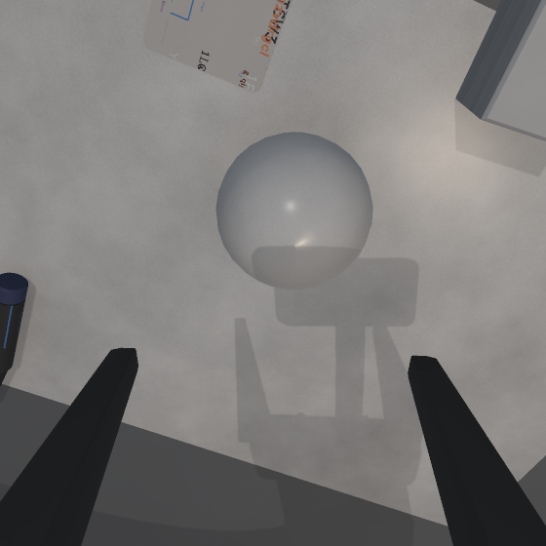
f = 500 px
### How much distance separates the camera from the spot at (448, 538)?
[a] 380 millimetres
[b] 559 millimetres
[a] 380 millimetres

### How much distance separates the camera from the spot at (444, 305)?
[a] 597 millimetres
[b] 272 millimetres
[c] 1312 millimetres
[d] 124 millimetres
[b] 272 millimetres

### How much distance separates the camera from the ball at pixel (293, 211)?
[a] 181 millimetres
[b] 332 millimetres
[a] 181 millimetres

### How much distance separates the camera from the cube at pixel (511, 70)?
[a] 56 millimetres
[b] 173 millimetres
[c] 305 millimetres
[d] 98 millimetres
[b] 173 millimetres

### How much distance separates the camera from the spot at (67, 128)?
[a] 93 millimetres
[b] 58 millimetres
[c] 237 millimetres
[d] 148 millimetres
[c] 237 millimetres

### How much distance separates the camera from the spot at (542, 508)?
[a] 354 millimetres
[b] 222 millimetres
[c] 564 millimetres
[a] 354 millimetres

